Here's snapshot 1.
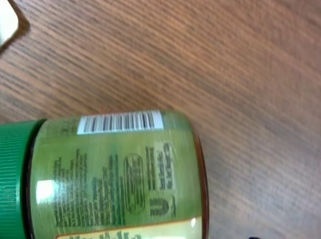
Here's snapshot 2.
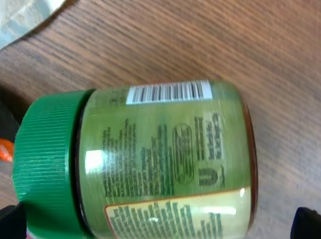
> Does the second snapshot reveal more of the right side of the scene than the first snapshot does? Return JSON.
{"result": "no"}
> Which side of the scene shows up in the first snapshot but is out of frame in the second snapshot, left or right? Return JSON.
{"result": "right"}
